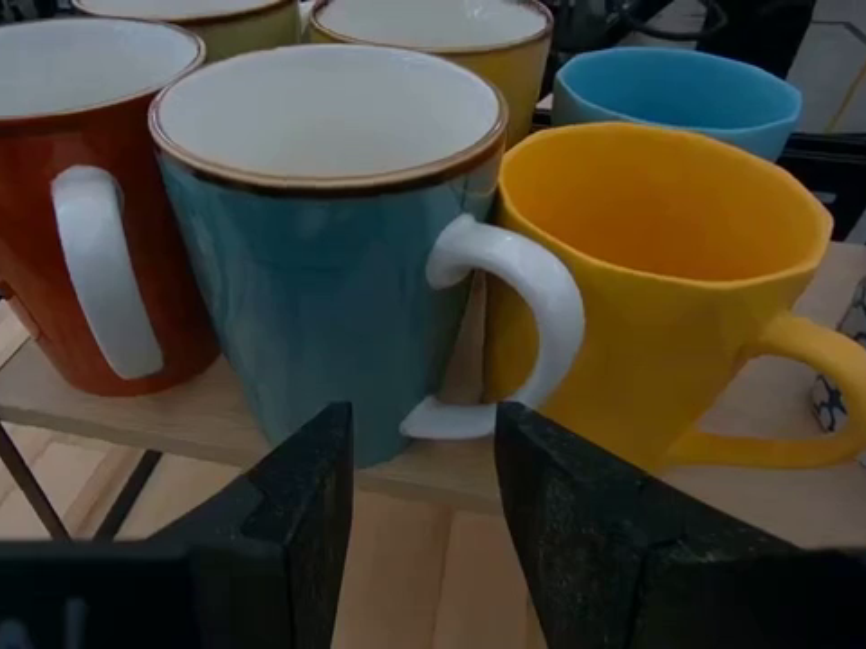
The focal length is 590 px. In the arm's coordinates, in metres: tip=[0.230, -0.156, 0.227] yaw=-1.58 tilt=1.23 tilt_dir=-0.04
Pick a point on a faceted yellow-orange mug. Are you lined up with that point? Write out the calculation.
Faceted yellow-orange mug: pixel (664, 287)
Where the gripper would land, going straight down: below the picture
Offset right in the picture ≈ 0.053 m
Offset up in the picture ≈ 0.034 m
Picture right, in the arm's axes = (cos(yaw), sin(yaw)) = (cos(-1.58), sin(-1.58)) = (-0.009, -1.000)
Picture up, in the arm's axes = (-sin(yaw), cos(yaw)) = (1.000, -0.009)
Move = offset right × picture right + offset up × picture up = 0.053 × (-0.009, -1.000) + 0.034 × (1.000, -0.009) = (0.034, -0.053) m
New position = tip + move = (0.230, -0.156) + (0.034, -0.053) = (0.264, -0.209) m
Length of the move = √(0.034² + (-0.053)²) = 0.063 m
Lined up (within 0.02 m)? 0.063 ≥ 0.02, so no
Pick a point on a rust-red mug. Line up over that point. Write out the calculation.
Rust-red mug: pixel (42, 199)
Where the gripper would land, going straight down: below the picture
Offset right in the picture ≈ -0.104 m
Offset up in the picture ≈ 0.074 m
Picture right, in the arm's axes = (cos(yaw), sin(yaw)) = (cos(-1.58), sin(-1.58)) = (-0.009, -1.000)
Picture up, in the arm's axes = (-sin(yaw), cos(yaw)) = (1.000, -0.009)
Move = offset right × picture right + offset up × picture up = -0.104 × (-0.009, -1.000) + 0.074 × (1.000, -0.009) = (0.075, 0.103) m
New position = tip + move = (0.230, -0.156) + (0.075, 0.103) = (0.305, -0.053) m
Length of the move = √(0.075² + 0.103²) = 0.127 m
Lined up before the move (within 0.02 m)? 0.127 ≥ 0.02, so no
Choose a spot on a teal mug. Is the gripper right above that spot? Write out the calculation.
Teal mug: pixel (329, 226)
Where the gripper would land, going straight down: below the picture
Offset right in the picture ≈ -0.022 m
Offset up in the picture ≈ 0.043 m
Picture right, in the arm's axes = (cos(yaw), sin(yaw)) = (cos(-1.58), sin(-1.58)) = (-0.009, -1.000)
Picture up, in the arm's axes = (-sin(yaw), cos(yaw)) = (1.000, -0.009)
Move = offset right × picture right + offset up × picture up = -0.022 × (-0.009, -1.000) + 0.043 × (1.000, -0.009) = (0.043, 0.022) m
New position = tip + move = (0.230, -0.156) + (0.043, 0.022) = (0.273, -0.134) m
Length of the move = √(0.043² + 0.022²) = 0.048 m
Lined up (within 0.02 m)? 0.048 ≥ 0.02, so no
